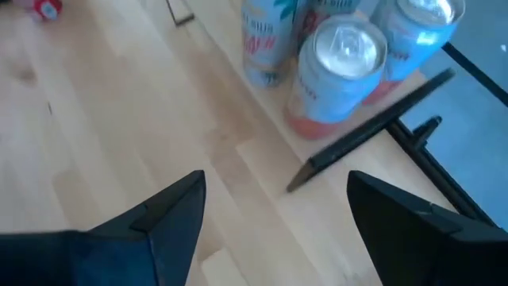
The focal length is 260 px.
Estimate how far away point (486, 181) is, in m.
1.234
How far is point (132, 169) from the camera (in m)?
0.423
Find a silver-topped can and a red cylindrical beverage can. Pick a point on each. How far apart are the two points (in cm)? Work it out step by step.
Silver-topped can: pixel (343, 52), depth: about 18.3 cm
Red cylindrical beverage can: pixel (415, 22), depth: about 20.1 cm
Gap in the image plane: about 7.0 cm
Depth gap = 20.1 - 18.3 = 1.8 cm
Straight-line distance = sqrt(gap in the image plane^2 + depth gap^2) = sqrt(7.0^2 + 1.8^2) = 7.2 cm
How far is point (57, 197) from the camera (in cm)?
40.6
